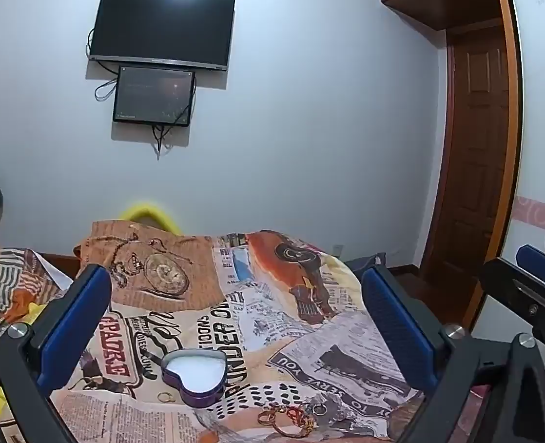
What depth would a depth sensor at the camera report for the spot at pixel x=51, y=209? A rough figure will do. Write numbers in words. Four feet
What depth would a depth sensor at the camera report for the spot at pixel x=419, y=31? A rough figure will do. Write numbers in words. Six feet
What depth would a depth sensor at the camera report for the spot at pixel x=325, y=53? A rough figure will do. Write numbers in words. Five feet
What depth would a depth sensor at the camera report for the spot at pixel x=85, y=92? A rough figure will do. Write numbers in words. Four feet
What depth would a depth sensor at the camera report for the spot at pixel x=366, y=144? A rough figure will do. Write numbers in words. Six feet
What depth would a depth sensor at the camera report for the spot at pixel x=261, y=297? A rough figure will do. Write numbers in words. Two feet
From the camera's point of view, is the spot at pixel x=127, y=365 more than 0.7 feet away? Return a boolean. True
